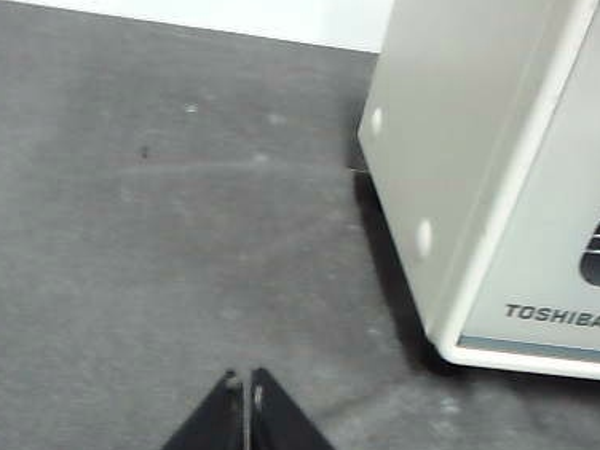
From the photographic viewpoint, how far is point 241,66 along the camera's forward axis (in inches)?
24.01

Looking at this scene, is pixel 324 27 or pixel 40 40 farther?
pixel 324 27

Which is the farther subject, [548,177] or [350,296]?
[350,296]

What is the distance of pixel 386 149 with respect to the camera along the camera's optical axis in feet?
1.285

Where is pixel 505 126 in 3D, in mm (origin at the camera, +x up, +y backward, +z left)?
(34, -253, -70)

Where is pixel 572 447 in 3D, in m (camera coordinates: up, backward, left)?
(-0.090, -0.304, -0.109)

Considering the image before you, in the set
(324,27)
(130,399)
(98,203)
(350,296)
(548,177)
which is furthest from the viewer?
(324,27)

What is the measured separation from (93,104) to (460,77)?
0.938 ft

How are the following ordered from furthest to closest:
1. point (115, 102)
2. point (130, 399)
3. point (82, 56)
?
1. point (82, 56)
2. point (115, 102)
3. point (130, 399)

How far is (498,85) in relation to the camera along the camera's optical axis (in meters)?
0.261

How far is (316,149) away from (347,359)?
21.0 centimetres

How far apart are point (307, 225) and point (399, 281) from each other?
6.3 cm

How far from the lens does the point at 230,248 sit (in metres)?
0.376

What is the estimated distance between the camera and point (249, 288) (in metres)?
0.351

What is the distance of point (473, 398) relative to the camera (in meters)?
0.317

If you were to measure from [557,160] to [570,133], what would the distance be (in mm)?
10

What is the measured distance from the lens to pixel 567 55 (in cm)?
22.9

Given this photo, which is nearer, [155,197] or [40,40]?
[155,197]

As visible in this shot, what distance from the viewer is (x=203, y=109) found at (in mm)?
520

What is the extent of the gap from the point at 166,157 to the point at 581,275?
259 mm

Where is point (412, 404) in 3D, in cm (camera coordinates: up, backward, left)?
(-7.4, -30.5, -4.6)

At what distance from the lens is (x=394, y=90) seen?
39.1cm

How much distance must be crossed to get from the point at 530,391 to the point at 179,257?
0.174 metres
